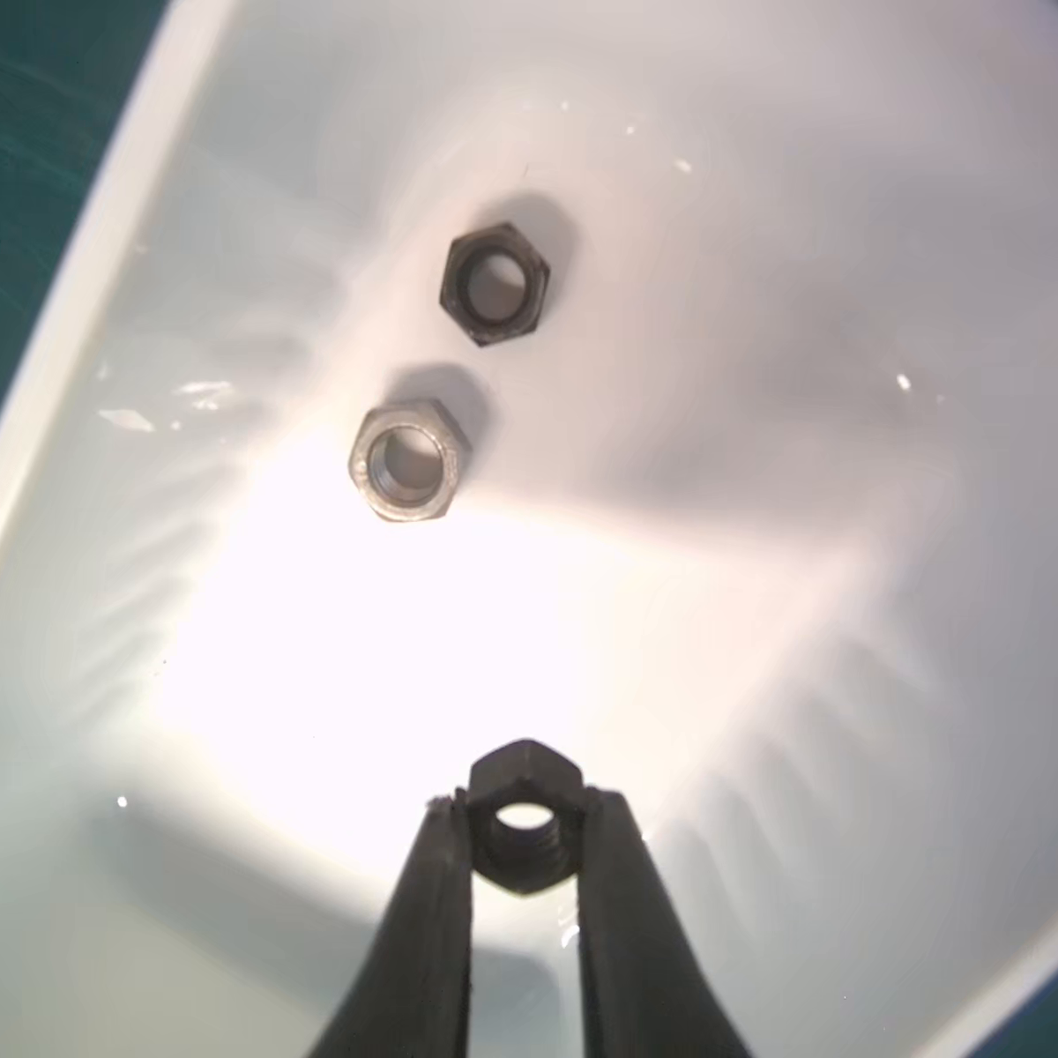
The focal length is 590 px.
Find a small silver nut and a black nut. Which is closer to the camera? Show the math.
Small silver nut: pixel (410, 443), depth ≈ 13.2 cm
Black nut: pixel (528, 861), depth ≈ 9.2 cm
Compare the depths: 9.2 < 13.2
Closer: black nut
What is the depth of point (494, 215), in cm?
12.3
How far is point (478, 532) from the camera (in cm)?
14.0
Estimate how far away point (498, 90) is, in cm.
11.7
